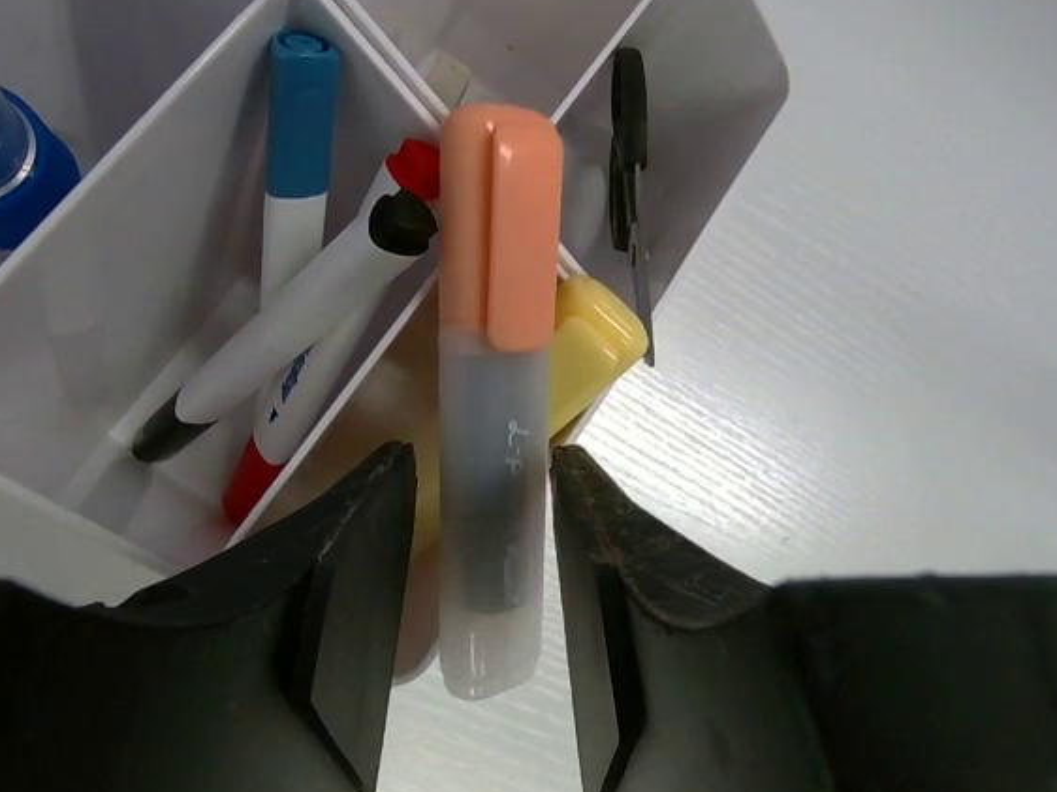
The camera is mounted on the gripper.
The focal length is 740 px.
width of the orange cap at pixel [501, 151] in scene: 0.020 m
